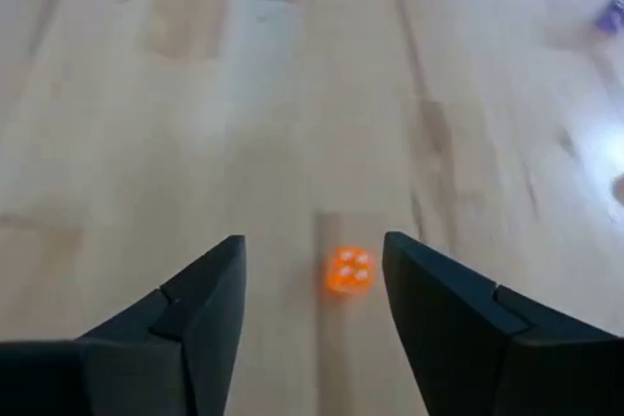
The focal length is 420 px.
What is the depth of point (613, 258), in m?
0.174
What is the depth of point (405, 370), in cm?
14.4
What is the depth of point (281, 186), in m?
0.174
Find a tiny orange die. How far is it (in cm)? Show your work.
Position in the image: (349, 269)
Opposite edges: (349, 245), (349, 295)
Apparent span = 295 - 245 = 50 px
Actual span ≈ 1.9 cm
Distance = focal length · actual span / apparent span = 420 · 1.9 / 50 = 16.0 cm
